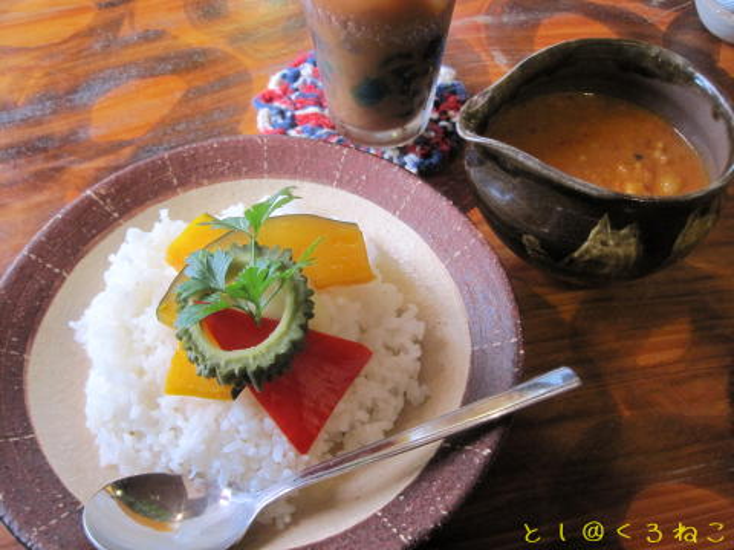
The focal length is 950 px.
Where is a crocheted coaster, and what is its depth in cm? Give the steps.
Location: (312, 119)
Edges: (254, 98), (457, 135)
Size in pixels = √((457 - 254)² + (135 - 98)²) = 206 px
Physical size ≈ 10.6 cm
Depth = focal length · physical size / size in pixels = 950 · 10.6 / 206 = 48.9 cm
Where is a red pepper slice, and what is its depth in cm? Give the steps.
Location: (303, 378)
Edges: (214, 313), (335, 404)
Size in pixels = √((335 - 214)² + (404 - 313)²) = 151 px
Physical size ≈ 5.8 cm
Depth = focal length · physical size / size in pixels = 950 · 5.8 / 151 = 36.5 cm
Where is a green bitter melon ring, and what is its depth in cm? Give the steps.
Location: (263, 352)
Edges: (216, 378), (305, 277)
Size in pixels = √((305 - 216)² + (378 - 277)²) = 135 px
Physical size ≈ 5.0 cm
Depth = focal length · physical size / size in pixels = 950 · 5.0 / 135 = 35.2 cm
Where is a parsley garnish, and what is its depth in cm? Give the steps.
Location: (246, 278)
Edges: (176, 327), (297, 197)
Size in pixels = √((297 - 176)² + (327 - 197)²) = 178 px
Physical size ≈ 6.7 cm
Depth = focal length · physical size / size in pixels = 950 · 6.7 / 178 = 35.8 cm
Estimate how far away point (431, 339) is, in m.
0.39
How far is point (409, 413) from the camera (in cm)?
38.0
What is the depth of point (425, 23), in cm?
41.5
